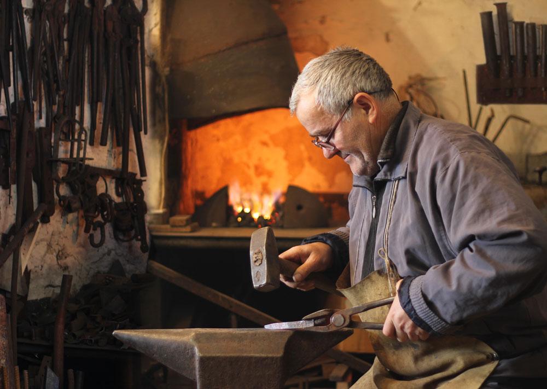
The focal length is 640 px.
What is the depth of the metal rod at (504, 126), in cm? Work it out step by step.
Edge pixels: (491, 140), (529, 120)
True size ≈ 35.6 cm
Size in pixels = √((529 - 491)² + (140 - 120)²) = 43 px
Depth = focal length · true size / size in pixels = 640 · 35.6 / 43 = 529.9 cm
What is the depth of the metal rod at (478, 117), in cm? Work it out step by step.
Edge pixels: (482, 105), (474, 128)
True size ≈ 20.2 cm
Size in pixels = √((482 - 474)² + (128 - 105)²) = 24 px
Depth = focal length · true size / size in pixels = 640 · 20.2 / 24 = 538.7 cm
